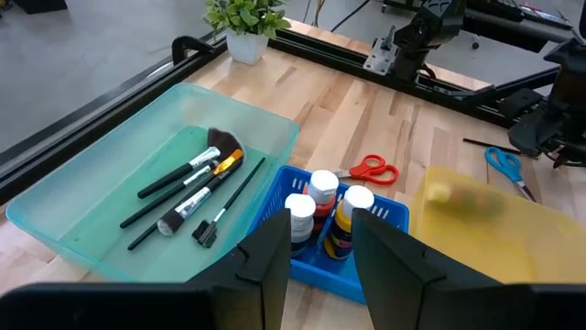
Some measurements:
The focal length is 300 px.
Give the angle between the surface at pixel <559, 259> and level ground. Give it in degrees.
87 degrees

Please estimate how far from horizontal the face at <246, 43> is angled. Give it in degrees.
71 degrees

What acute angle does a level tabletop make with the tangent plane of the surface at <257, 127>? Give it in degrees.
86 degrees

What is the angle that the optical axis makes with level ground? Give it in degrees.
46 degrees

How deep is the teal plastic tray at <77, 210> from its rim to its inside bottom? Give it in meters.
0.063m

